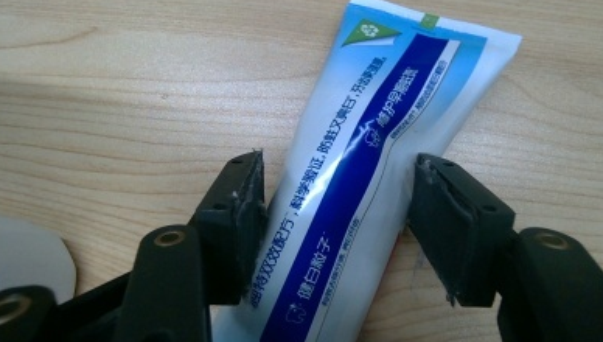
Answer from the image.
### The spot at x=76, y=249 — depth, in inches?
Its depth is about 4.7 inches.

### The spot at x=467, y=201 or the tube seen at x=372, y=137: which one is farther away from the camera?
The tube seen at x=372, y=137 is farther.

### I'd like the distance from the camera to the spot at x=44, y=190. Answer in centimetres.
It's roughly 12.5 centimetres from the lens.

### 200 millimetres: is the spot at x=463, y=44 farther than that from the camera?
Nope

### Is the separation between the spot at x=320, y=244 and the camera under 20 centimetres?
Yep

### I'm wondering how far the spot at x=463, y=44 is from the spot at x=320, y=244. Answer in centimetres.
They're about 8.1 centimetres apart.

